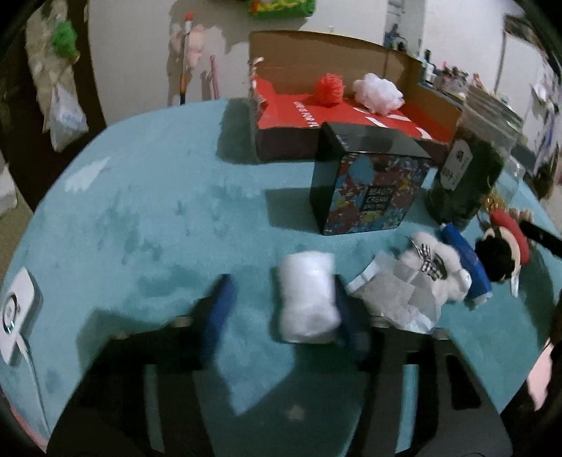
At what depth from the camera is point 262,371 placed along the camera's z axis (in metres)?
0.089

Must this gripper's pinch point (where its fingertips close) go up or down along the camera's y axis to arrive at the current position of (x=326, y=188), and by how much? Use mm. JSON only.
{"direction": "up", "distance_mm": 56}

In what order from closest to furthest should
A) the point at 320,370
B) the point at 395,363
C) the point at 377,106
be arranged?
the point at 395,363 → the point at 320,370 → the point at 377,106

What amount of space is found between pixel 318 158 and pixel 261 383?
0.445 ft

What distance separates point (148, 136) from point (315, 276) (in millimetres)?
308

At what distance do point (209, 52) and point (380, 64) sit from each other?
3.125 feet

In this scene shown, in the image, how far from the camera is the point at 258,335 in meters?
0.102

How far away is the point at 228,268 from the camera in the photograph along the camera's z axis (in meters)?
0.128

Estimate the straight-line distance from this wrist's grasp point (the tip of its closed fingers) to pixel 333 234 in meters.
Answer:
0.051

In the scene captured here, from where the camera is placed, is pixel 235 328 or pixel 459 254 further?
pixel 459 254

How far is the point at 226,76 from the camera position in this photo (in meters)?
0.953

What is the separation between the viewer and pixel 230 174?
19.2 centimetres

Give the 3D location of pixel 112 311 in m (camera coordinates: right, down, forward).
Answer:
(-0.106, 0.055, 0.099)

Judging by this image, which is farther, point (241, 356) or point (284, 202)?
point (284, 202)

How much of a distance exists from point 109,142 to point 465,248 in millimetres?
486

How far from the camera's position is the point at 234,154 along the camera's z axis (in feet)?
0.711

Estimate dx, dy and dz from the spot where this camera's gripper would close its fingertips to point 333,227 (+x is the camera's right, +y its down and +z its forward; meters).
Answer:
(0.037, -0.033, 0.013)

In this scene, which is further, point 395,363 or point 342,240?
point 342,240

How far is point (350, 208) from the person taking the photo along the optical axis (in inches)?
5.18

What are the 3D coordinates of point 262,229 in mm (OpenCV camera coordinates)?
(-11, 3, 150)

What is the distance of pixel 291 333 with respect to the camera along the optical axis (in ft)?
0.312

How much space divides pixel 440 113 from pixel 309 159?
32.5 cm

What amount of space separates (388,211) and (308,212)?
5.9cm

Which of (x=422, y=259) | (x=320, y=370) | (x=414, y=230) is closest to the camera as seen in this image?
(x=320, y=370)

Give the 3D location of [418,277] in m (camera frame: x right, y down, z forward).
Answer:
(0.087, 0.033, 0.113)

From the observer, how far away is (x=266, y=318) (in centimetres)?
10.8

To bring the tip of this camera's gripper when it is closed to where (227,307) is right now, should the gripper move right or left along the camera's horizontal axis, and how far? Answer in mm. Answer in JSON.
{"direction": "left", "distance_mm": 26}
